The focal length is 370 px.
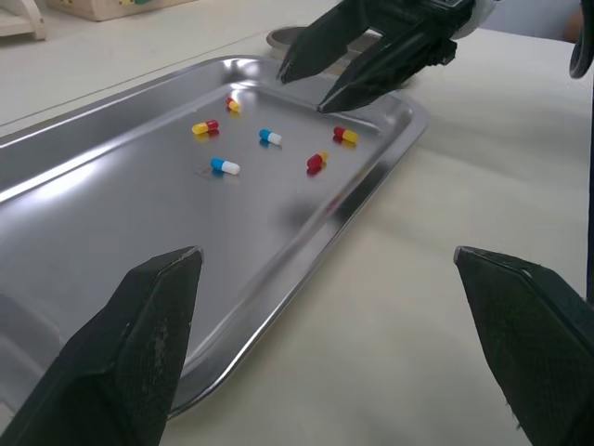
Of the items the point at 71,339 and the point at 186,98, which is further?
the point at 186,98

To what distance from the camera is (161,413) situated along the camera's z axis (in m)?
0.071

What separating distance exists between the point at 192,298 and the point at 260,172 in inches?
6.54

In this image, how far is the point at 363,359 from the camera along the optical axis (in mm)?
152

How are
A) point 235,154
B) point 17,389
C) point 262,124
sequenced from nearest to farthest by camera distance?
point 17,389 < point 235,154 < point 262,124

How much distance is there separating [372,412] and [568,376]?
88 mm

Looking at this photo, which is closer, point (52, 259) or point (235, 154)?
point (52, 259)

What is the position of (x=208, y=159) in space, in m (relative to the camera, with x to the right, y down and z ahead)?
(-0.065, -0.046, 0.259)

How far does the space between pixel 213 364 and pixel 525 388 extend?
3.50 inches

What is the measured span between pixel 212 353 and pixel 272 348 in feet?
0.118

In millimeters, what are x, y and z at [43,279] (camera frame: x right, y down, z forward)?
(-124, 27, 173)

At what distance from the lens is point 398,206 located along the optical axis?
23.0 cm

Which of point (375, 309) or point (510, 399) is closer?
point (510, 399)

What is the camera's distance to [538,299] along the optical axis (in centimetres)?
6.9

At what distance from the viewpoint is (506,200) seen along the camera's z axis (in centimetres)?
24.2

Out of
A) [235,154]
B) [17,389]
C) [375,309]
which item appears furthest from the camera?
[235,154]

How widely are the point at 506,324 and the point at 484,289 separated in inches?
0.44

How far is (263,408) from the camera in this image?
0.135 meters

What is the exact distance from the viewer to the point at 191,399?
0.111 m

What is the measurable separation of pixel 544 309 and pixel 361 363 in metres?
0.095

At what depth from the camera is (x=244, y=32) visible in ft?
1.622

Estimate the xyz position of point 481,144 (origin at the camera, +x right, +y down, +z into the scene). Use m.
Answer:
(0.147, -0.065, 0.296)

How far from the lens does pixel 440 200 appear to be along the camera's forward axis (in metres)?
0.237
